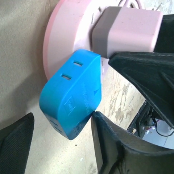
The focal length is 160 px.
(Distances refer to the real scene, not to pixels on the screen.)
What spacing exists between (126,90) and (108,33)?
231 mm

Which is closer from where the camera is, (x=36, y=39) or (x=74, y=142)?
(x=36, y=39)

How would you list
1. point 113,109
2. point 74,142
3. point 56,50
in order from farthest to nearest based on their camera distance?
point 113,109 > point 74,142 > point 56,50

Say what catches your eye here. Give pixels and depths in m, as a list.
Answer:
- blue adapter (71, 96): 0.094 m

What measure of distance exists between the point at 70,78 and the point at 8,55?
2.53 inches

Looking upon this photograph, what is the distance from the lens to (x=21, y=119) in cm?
11.5

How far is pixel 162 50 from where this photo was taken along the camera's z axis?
15.3 cm

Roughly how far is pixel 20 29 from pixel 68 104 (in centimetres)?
8.0

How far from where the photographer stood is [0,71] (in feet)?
0.390

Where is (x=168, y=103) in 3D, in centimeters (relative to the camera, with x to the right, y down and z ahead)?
(6.5, 1.3, 13.0)

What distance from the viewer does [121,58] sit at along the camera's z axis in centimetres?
11.5

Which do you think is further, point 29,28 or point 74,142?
point 74,142

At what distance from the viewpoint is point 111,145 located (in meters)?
0.092

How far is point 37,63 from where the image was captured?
0.477 ft

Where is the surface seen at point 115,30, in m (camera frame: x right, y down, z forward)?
(0.020, -0.040, 0.113)

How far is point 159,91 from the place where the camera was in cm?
12.5

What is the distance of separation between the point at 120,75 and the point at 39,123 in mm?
183

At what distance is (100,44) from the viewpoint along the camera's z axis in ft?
0.392
